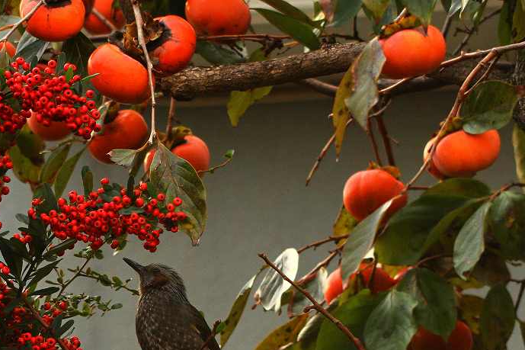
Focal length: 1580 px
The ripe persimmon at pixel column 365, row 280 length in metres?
0.08 m
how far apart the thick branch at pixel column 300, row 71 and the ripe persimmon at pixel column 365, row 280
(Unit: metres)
0.27 m
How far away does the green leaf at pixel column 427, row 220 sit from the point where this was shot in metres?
1.58 m
